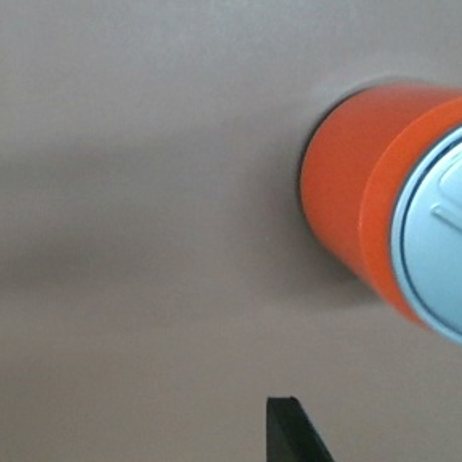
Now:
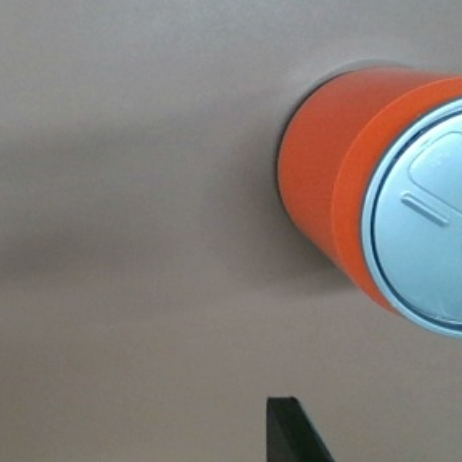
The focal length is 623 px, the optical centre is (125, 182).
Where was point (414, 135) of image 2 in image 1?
[444, 149]
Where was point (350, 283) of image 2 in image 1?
[375, 295]
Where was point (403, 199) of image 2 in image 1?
[433, 212]
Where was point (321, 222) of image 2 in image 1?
[347, 234]
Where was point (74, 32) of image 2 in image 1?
[102, 43]
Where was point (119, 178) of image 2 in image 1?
[143, 188]
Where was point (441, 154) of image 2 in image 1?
out of view
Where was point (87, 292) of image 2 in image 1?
[108, 301]
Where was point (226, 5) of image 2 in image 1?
[253, 19]
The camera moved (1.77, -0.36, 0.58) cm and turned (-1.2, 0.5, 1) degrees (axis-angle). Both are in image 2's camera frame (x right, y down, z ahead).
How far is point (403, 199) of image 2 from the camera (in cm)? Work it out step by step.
Same point in image 1: (433, 212)
Lens distortion: small
Corrected for the turn = (433, 212) rotated by (1.2, -0.5, -1) degrees = (426, 194)
Disparity in x = 426 - 403 = 23 px
Pixels from centre = 426 - 125 = 301 px
Depth = (focal length * move right - pixels from centre * move ahead) / disparity = (623 * 1.77 - 301 * 0.58) / 23 = (1102.71 - 174.58) / 23 = 928.13 / 23 = 40.4 cm
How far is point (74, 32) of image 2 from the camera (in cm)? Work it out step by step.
Same point in image 1: (102, 43)
Lens distortion: small
Corrected for the turn = (102, 43) rotated by (1.2, -0.5, -1) degrees = (94, 30)
Disparity in x = 94 - 74 = 20 px
Pixels from centre = 94 - 125 = -31 px
Depth = (focal length * move right - pixels from centre * move ahead) / disparity = (623 * 1.77 - (-31) * 0.58) / 20 = (1102.71 - (-17.98)) / 20 = 1120.69 / 20 = 56.0 cm
